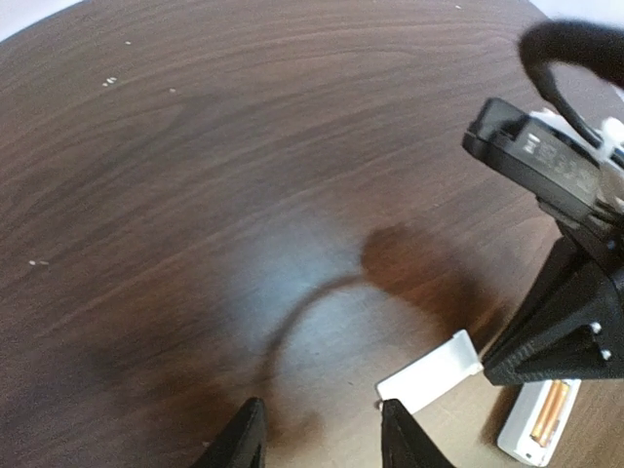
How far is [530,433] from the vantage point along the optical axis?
0.14 meters

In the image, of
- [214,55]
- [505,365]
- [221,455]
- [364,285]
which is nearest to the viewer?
[221,455]

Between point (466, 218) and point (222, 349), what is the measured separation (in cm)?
16.8

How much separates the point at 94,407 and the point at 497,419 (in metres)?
0.23

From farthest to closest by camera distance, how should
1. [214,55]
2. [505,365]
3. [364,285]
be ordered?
[214,55]
[364,285]
[505,365]

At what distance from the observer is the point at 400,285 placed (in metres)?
0.18

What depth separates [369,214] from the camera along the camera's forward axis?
189 millimetres

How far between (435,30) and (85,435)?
439 mm

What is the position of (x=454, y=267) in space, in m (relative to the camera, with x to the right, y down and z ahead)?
(0.082, 0.015, 0.188)

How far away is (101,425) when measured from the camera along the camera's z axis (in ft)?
0.40

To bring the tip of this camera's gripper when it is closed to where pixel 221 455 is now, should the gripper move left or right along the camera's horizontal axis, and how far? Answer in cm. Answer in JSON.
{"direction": "left", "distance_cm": 2.3}

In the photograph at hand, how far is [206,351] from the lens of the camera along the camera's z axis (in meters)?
0.15

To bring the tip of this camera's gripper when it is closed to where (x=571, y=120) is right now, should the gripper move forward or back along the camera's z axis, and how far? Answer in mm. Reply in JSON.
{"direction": "back", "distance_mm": 19}

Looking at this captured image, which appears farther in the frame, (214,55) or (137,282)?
(214,55)

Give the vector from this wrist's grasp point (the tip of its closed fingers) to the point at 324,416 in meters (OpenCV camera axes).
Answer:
(0.001, 0.032, 0.053)

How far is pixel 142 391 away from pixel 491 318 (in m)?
0.20

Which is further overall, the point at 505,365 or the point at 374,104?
the point at 374,104

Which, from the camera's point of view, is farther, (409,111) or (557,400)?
(409,111)

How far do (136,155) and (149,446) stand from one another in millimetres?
163

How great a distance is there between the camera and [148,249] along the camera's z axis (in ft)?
0.52

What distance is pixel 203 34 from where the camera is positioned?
22.1cm

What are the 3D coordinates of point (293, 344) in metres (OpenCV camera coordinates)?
(-0.013, 0.050, 0.156)

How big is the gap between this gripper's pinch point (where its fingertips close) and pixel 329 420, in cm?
6.3

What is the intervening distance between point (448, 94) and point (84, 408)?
0.34 meters

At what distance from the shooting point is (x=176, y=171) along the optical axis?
0.17 meters

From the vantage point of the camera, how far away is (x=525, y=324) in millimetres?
133

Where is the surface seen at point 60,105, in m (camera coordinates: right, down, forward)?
(-0.192, -0.102, 0.176)
